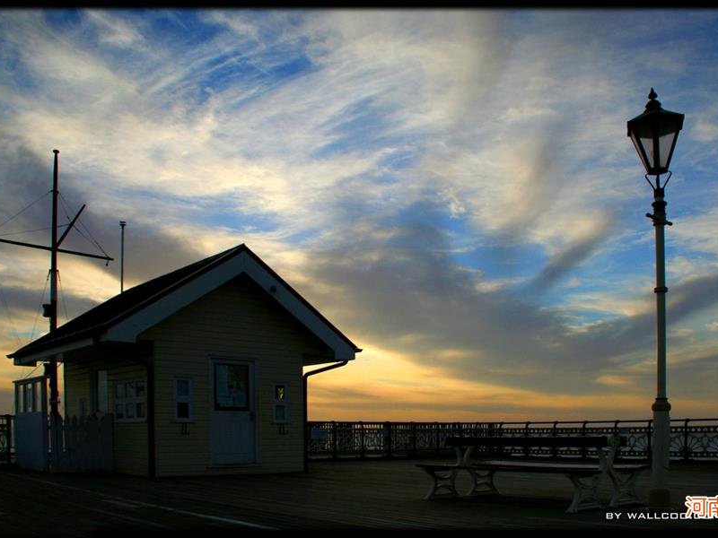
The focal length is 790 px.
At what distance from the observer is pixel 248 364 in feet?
60.3

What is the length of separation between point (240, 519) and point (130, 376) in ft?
30.6

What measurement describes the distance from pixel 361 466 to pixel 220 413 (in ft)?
19.5

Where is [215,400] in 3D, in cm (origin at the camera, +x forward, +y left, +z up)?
(1778, 319, -293)

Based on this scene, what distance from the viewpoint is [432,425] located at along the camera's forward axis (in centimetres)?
2987

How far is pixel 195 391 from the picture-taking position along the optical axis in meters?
17.3

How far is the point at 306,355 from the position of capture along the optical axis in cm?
1985

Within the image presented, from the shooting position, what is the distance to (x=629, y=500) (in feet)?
35.5

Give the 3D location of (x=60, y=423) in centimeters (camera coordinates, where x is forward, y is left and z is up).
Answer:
(1876, 699, -363)

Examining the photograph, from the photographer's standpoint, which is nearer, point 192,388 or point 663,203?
point 663,203

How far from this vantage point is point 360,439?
27849mm

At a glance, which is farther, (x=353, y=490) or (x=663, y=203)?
(x=353, y=490)

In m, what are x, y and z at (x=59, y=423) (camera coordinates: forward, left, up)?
(18.74, 7.00, -3.63)

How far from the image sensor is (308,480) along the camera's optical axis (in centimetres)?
1631

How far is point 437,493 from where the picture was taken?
42.8 feet

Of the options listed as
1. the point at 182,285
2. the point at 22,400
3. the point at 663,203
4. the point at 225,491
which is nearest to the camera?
the point at 663,203

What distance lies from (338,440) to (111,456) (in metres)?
10.7

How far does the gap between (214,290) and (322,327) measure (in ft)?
9.35

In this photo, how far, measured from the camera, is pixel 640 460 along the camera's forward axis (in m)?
22.5

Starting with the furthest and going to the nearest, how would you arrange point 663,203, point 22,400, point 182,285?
1. point 22,400
2. point 182,285
3. point 663,203

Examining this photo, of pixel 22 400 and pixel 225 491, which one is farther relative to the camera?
pixel 22 400

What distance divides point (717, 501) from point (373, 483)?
7443 mm

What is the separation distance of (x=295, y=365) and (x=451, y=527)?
11091 mm
